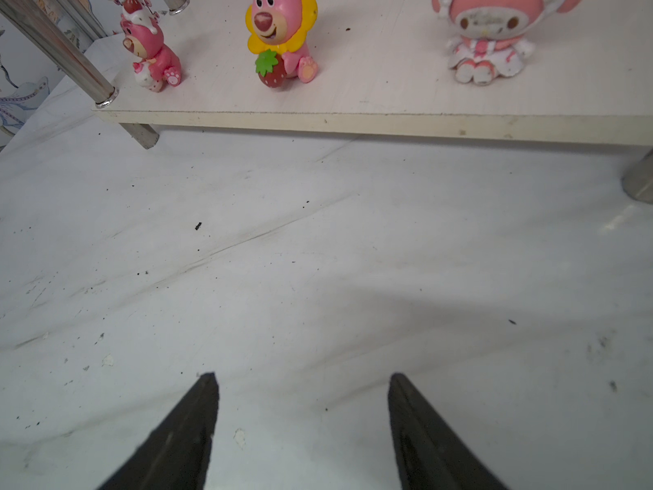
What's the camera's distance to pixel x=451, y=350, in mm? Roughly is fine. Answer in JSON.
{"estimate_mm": 169}
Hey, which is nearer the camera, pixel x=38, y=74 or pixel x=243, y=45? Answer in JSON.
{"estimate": "pixel x=243, y=45"}
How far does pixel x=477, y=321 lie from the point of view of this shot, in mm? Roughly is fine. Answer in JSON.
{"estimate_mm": 172}
